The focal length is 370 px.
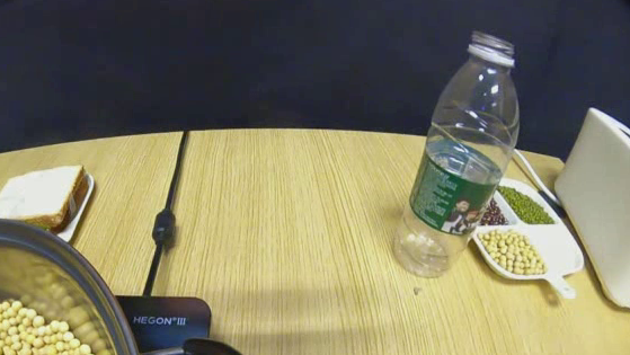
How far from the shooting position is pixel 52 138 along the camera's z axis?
0.421 metres

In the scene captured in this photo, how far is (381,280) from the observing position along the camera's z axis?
255mm

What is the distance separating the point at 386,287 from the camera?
249 mm

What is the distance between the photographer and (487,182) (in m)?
0.225

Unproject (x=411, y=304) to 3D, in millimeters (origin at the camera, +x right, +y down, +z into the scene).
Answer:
(75, 96, 241)

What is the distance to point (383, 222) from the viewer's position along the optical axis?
0.312 metres

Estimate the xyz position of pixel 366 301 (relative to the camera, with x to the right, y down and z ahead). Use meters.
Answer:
(0.040, 0.093, 0.236)

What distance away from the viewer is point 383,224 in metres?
0.310

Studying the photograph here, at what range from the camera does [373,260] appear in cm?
27.1

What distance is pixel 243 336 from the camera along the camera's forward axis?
0.655 feet

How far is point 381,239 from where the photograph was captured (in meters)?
0.293
